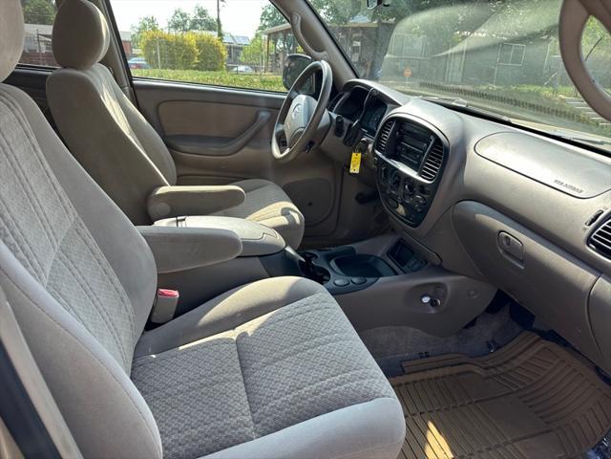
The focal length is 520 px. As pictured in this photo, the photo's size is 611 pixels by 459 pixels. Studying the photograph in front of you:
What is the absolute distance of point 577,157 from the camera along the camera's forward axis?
52.1 inches

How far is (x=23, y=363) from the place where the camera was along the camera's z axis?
2.06 feet

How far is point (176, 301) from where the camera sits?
1.40 meters

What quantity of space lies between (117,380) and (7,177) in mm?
413

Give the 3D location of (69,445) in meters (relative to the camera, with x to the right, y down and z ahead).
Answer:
(-0.32, 0.29, 0.69)

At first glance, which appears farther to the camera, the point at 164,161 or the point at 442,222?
the point at 164,161

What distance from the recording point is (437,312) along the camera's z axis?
1.86m

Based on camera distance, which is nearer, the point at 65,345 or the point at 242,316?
the point at 65,345

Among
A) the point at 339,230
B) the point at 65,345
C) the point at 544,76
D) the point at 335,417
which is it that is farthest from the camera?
the point at 339,230

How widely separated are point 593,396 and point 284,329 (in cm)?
104

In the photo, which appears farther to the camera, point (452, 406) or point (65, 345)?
point (452, 406)

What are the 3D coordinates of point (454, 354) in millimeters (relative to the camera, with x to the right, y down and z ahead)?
(550, 459, 1898)

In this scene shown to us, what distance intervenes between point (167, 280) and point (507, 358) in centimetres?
120

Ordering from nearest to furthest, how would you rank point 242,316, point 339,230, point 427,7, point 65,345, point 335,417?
point 65,345, point 335,417, point 242,316, point 427,7, point 339,230

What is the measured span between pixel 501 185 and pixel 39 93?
7.13ft

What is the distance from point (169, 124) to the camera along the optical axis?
105 inches

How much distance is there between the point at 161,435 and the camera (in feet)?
3.15

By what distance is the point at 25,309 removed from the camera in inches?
26.8

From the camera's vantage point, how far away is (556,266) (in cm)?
126

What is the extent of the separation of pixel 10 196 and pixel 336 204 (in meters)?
1.89

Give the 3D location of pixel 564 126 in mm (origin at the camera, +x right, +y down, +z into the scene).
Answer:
(745, -295, 1483)

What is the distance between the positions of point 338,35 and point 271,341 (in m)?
1.63

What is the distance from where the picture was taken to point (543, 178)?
131cm
